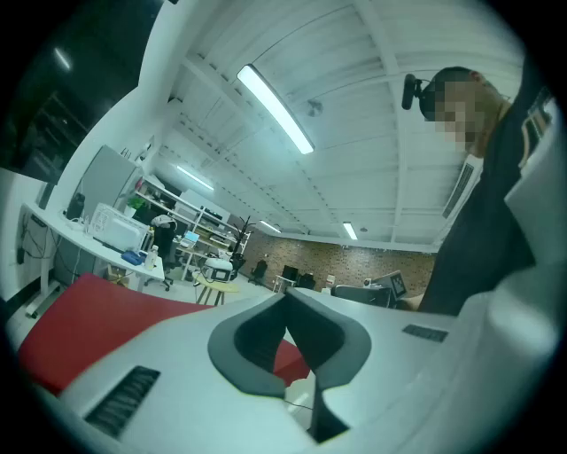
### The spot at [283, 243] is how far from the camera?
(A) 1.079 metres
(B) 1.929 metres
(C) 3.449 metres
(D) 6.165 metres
(D)

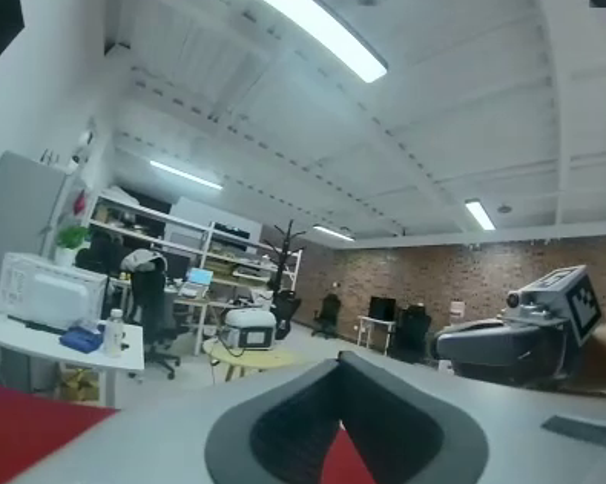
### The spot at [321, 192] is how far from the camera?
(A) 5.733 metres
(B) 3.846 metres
(B)

